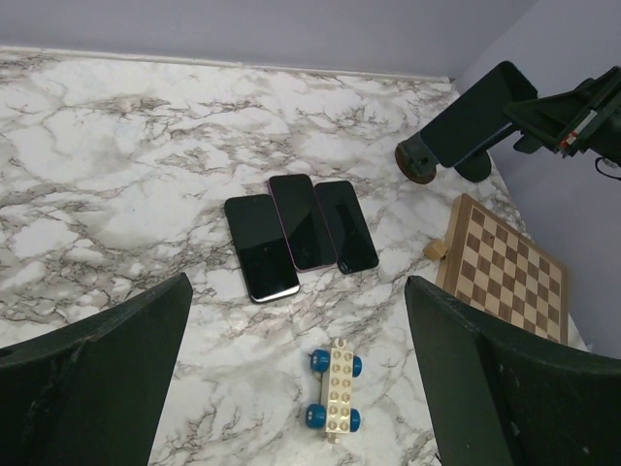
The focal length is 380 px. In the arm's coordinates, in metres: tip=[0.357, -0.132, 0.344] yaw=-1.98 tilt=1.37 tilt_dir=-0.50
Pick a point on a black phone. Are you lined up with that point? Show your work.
Black phone: at (292, 191)
Spot straight below the gripper: (178, 378)
Offset right in the image ≈ 0.118 m
Offset up in the image ≈ 0.263 m
Image right, in the arm's axes = (cos(yaw), sin(yaw)) = (cos(-1.98), sin(-1.98)) = (-0.398, -0.917)
Image up, in the arm's axes = (-sin(yaw), cos(yaw)) = (0.917, -0.398)
Move = offset right · image right + offset up · image up = 0.118 · (-0.398, -0.917) + 0.263 · (0.917, -0.398) = (0.194, -0.213) m
New position = tip + move = (0.357, -0.132) + (0.194, -0.213) = (0.551, -0.345) m
Distance to move = √(0.194² + (-0.213)²) = 0.288 m
Lined up (within 0.02 m)? 0.288 ≥ 0.02, so no
